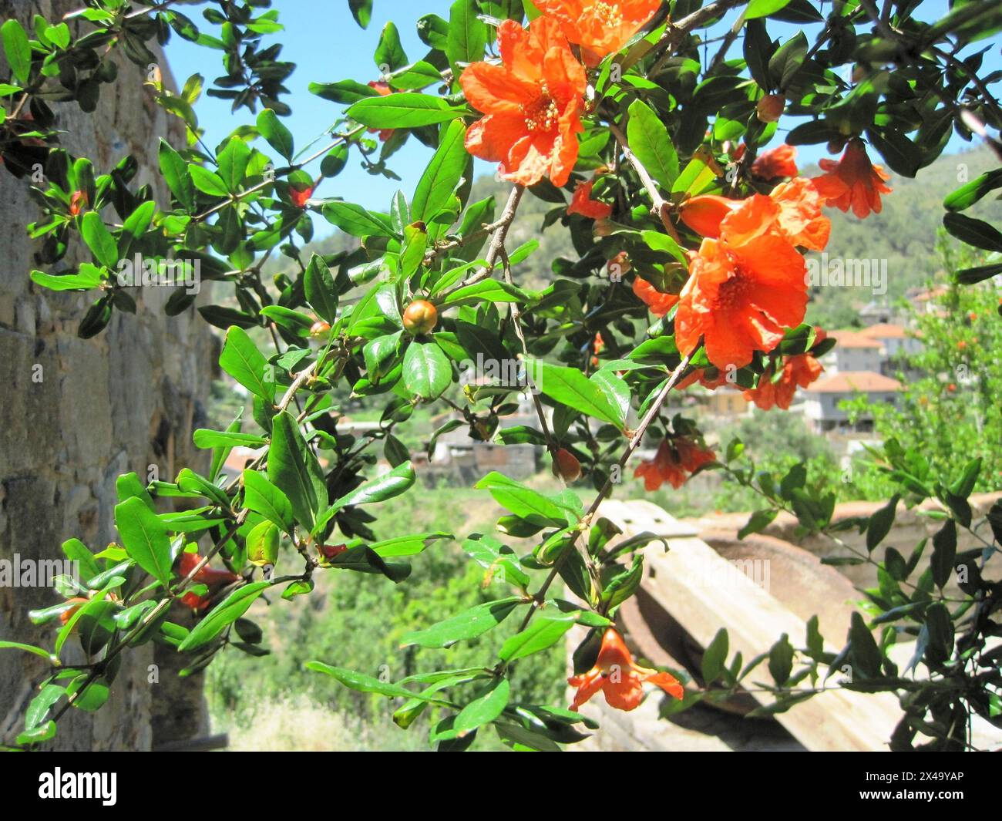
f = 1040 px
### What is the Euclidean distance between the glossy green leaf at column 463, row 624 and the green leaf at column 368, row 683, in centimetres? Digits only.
5.1

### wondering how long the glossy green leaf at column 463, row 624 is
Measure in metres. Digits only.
0.055

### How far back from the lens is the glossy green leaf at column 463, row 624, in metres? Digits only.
0.455

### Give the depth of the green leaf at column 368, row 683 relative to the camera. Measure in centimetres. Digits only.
42.6

